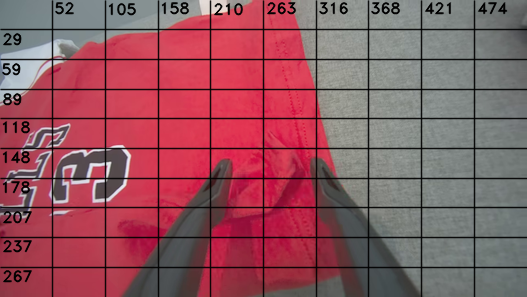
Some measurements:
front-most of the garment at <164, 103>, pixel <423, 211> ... Pixel <423, 211>.
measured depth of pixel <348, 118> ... 5 inches.
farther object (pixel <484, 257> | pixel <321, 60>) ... Pixel <321, 60>.
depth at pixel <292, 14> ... 6 inches.
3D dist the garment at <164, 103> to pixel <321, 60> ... 5 inches.
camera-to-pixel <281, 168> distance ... 4 inches.
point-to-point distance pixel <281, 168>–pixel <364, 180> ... 2 inches.
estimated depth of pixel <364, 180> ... 4 inches.
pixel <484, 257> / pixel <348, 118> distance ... 4 inches.
